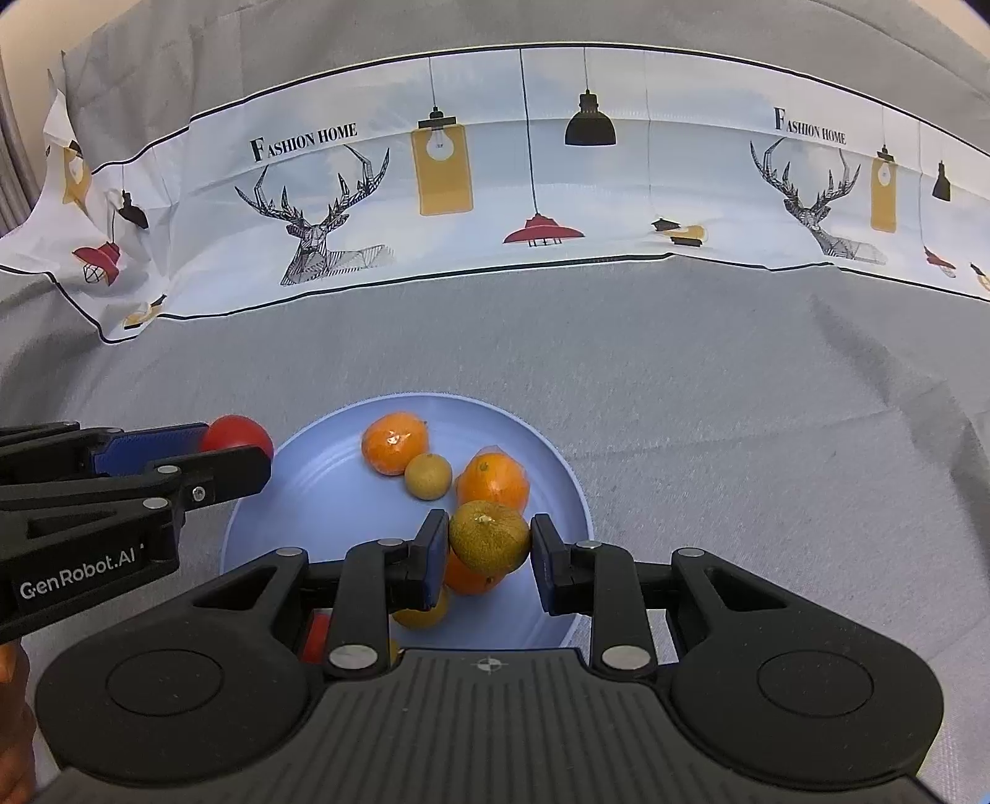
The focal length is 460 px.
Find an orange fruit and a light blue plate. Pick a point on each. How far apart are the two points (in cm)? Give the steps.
Orange fruit: at (393, 439), depth ≈ 25.9 cm
Light blue plate: at (325, 501), depth ≈ 26.0 cm
Difference across the image ≈ 5.8 cm
Depth difference = 26.0 − 25.9 = 0.1 cm
Total distance = √(difference across the image² + depth difference²) = √(5.8² + 0.1²) = 5.8 cm
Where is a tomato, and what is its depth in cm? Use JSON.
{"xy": [232, 431], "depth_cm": 16.0}
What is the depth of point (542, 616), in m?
0.21
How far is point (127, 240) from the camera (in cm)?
40.9
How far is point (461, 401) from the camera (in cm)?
27.7
